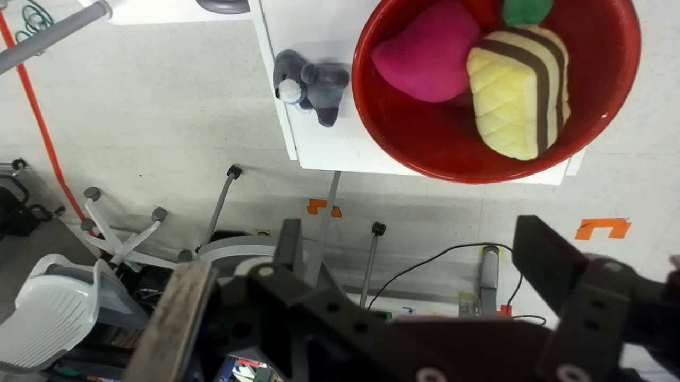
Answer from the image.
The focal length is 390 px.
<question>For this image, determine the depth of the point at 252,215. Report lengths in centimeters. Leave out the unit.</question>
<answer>184.1</answer>
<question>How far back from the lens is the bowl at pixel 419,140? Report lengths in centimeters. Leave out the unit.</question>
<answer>29.0</answer>
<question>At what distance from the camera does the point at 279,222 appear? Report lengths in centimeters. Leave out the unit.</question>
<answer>182.9</answer>
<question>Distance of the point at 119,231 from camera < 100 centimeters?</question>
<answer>no</answer>
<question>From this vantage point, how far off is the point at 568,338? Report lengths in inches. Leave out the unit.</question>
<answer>3.1</answer>
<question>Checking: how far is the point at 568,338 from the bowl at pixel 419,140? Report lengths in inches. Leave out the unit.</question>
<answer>8.8</answer>
